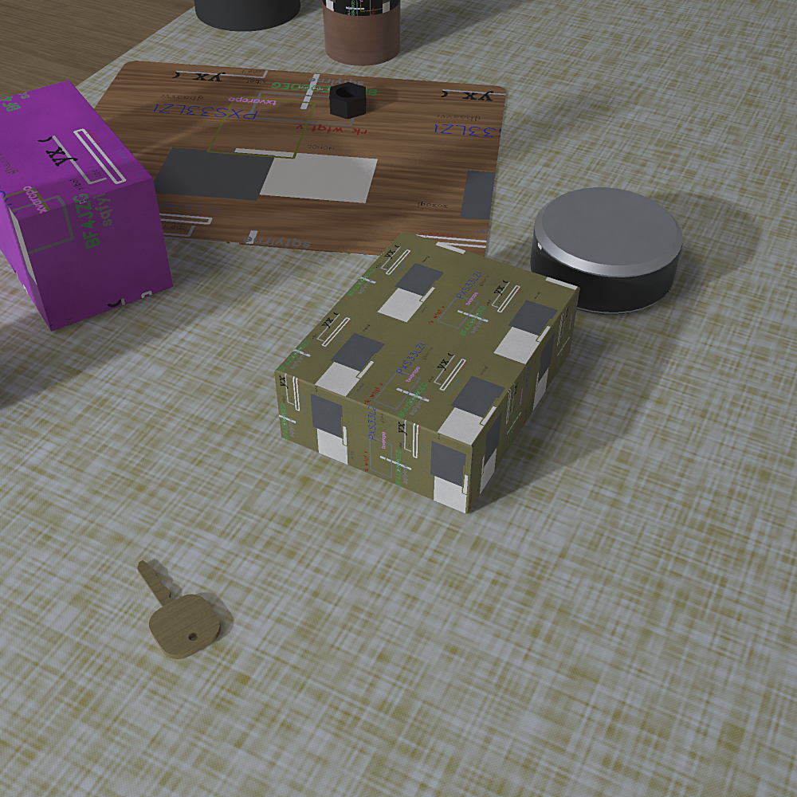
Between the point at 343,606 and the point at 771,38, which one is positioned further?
the point at 771,38

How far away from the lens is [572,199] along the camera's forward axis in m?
0.626

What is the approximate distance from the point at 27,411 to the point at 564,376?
0.929 ft

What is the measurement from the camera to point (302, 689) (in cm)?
43.5

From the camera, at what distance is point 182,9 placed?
9.898 feet

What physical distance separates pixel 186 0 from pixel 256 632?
2.941 meters

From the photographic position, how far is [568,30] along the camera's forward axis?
2.824ft

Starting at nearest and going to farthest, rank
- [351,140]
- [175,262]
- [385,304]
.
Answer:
1. [385,304]
2. [175,262]
3. [351,140]

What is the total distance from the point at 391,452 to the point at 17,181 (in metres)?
0.253

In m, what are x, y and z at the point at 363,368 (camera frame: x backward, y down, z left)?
(-0.503, -0.014, 0.017)

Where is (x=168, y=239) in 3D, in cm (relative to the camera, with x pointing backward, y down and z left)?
(-65.6, -9.9, 14.3)

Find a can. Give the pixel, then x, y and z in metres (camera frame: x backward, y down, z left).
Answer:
(607, 248), at (-0.592, -0.084, -0.117)

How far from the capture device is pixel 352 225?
26.16 inches

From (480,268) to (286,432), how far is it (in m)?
0.135

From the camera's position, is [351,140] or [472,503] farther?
[351,140]

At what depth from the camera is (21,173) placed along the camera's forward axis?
568 mm

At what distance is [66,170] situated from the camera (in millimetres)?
571

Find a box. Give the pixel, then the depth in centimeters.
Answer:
(428,367), 50.4 centimeters

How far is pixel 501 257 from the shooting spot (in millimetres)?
644
